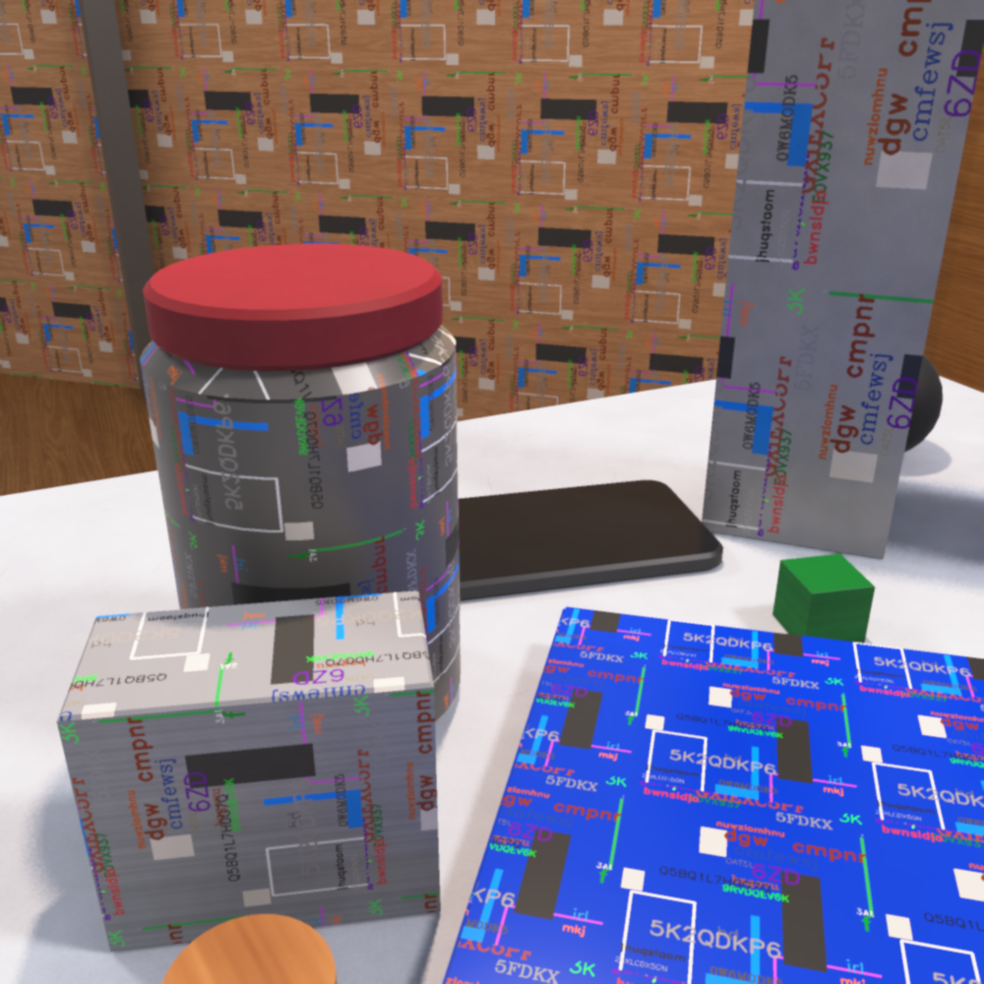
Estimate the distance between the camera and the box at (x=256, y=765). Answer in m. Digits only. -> 0.215
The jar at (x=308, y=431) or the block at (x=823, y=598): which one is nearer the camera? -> jar
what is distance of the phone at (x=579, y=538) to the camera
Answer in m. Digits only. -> 0.397
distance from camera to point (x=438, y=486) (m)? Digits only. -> 0.269
